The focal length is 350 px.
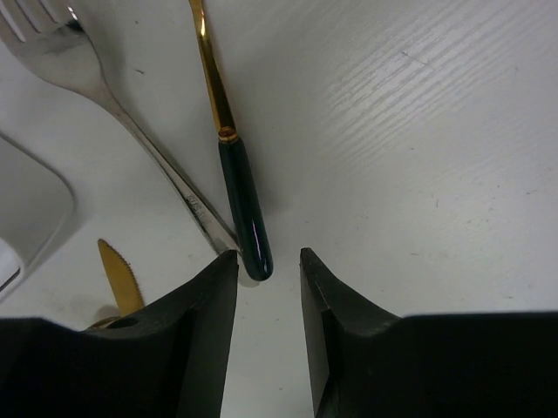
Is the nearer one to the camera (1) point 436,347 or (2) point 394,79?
(1) point 436,347

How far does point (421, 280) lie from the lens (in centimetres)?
20.5

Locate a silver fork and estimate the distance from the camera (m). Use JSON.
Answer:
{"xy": [131, 121], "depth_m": 0.141}

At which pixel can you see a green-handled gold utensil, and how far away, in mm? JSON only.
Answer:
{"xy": [246, 205], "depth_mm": 156}

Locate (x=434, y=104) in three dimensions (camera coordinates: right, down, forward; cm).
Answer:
(6.1, -4.3, 13.7)

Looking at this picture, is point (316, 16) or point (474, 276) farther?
point (474, 276)

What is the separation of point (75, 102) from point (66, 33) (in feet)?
0.088

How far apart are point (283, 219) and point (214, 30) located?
0.090 metres

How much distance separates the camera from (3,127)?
0.473 ft

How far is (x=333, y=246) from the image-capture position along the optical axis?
187 millimetres

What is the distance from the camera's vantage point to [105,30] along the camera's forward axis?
12.0cm

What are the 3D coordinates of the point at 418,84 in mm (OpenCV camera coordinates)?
(53, -49, 132)

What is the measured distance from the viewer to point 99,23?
0.119m

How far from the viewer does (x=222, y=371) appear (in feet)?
0.362

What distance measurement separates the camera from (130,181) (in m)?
0.161

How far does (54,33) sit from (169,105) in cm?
4.4

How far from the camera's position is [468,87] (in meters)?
0.132

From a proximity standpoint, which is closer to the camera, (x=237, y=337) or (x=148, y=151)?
(x=148, y=151)

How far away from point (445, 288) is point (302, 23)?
0.173 metres
